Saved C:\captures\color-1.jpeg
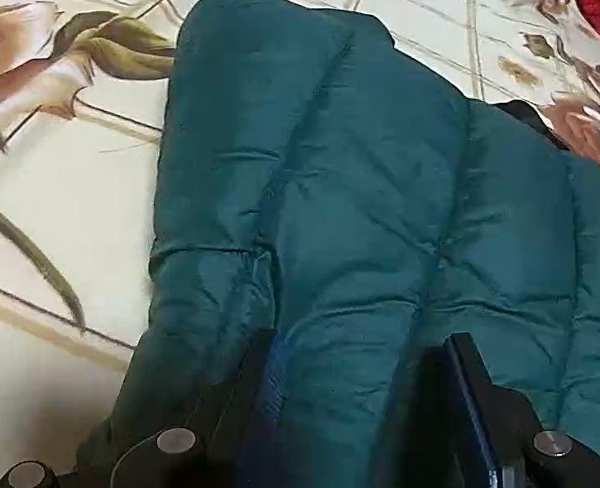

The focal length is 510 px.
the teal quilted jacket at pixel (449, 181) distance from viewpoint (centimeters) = 15.0
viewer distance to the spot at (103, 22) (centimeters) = 24.5
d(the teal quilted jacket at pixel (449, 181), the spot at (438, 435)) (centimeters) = 7.7
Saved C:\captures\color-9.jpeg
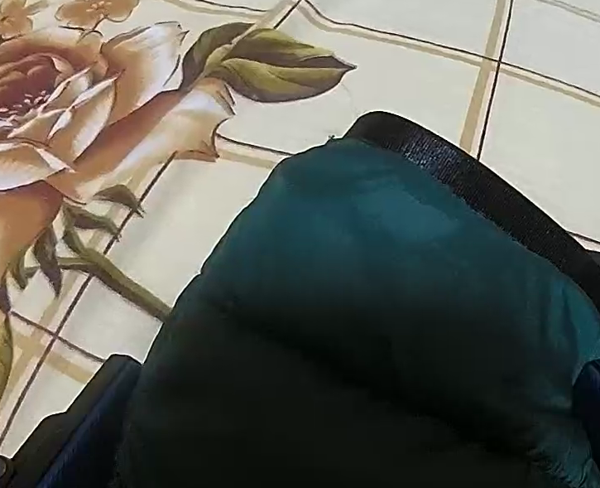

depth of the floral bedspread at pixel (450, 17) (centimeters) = 25.3
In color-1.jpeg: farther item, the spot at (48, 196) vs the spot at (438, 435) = spot at (48, 196)
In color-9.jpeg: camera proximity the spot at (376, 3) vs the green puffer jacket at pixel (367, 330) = green puffer jacket at pixel (367, 330)
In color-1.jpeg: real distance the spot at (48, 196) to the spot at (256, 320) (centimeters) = 10.4
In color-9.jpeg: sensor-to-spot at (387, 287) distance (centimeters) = 10.5
